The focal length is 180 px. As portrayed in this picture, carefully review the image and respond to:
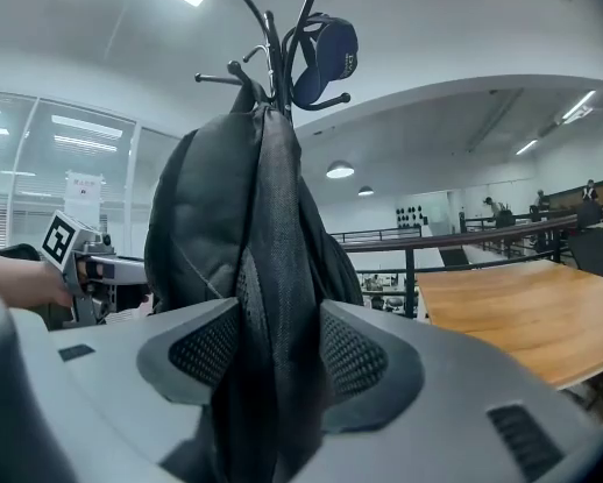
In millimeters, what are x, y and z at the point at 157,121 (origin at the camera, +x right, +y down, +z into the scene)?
(-1590, -1301, 1298)

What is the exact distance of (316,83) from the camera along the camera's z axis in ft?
0.78

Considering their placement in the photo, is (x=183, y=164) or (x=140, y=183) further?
(x=140, y=183)

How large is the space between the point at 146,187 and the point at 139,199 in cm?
15.2

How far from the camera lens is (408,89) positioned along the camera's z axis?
1.04 m

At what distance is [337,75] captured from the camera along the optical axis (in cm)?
24.7

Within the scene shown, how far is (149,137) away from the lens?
1290 millimetres

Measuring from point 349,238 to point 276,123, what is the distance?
7254 mm

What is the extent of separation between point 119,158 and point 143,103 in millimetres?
731

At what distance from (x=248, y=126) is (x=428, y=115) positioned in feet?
13.70

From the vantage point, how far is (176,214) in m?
0.13

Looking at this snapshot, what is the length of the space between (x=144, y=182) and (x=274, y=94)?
1.93 metres

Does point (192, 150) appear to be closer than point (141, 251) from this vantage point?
Yes

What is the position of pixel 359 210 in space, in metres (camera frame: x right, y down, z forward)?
(2.290, -1.201, 6.800)

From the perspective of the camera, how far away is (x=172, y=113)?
1426 mm

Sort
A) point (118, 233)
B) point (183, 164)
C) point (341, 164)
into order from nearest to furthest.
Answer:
1. point (183, 164)
2. point (118, 233)
3. point (341, 164)

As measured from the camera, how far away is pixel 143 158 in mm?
1287

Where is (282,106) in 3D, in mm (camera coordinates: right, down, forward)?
(-30, -244, 263)

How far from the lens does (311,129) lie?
5.462 feet

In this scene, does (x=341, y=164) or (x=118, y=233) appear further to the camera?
(x=341, y=164)

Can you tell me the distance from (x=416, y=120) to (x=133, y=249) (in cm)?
486.8

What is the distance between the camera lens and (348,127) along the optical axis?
121.89 inches

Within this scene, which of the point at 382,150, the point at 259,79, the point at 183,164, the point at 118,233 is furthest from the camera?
the point at 382,150
